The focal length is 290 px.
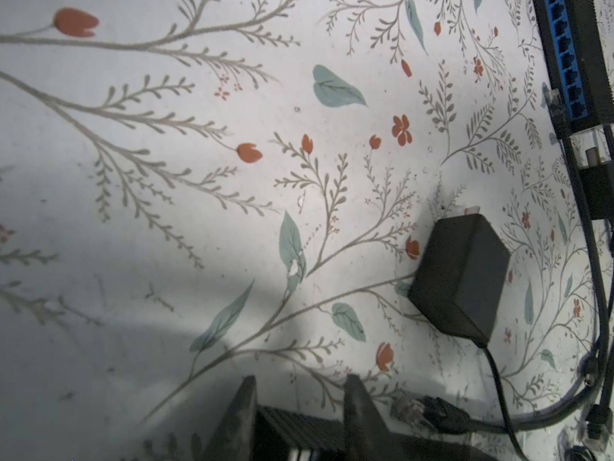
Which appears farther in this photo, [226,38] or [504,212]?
[504,212]

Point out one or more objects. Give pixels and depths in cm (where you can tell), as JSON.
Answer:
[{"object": "black power adapter", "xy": [459, 276], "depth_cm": 13.5}, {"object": "switch", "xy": [297, 425]}]

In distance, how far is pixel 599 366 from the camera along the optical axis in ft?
0.865

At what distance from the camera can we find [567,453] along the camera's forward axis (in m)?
0.222

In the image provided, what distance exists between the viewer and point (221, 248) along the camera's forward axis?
0.335 feet

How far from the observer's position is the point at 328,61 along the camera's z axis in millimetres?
137

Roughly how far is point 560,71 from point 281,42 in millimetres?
300

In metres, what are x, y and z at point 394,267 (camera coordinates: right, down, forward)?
(0.043, 0.017, 0.147)

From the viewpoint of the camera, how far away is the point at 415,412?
13.5cm

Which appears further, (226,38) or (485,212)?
(485,212)

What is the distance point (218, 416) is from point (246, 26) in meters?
0.135

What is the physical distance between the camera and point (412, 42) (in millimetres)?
174

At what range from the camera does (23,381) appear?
0.072 meters

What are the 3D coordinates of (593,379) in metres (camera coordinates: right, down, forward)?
(0.236, 0.115, 0.248)

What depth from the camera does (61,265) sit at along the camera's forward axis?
78 mm

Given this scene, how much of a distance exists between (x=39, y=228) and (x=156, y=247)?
0.029 metres

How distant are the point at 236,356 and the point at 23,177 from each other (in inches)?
3.11

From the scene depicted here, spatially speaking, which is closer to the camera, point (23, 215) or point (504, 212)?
point (23, 215)
